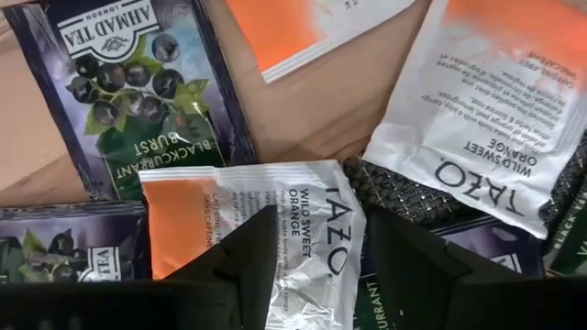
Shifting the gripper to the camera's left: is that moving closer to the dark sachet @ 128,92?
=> yes
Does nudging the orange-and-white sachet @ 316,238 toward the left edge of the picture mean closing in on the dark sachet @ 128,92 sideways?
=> yes
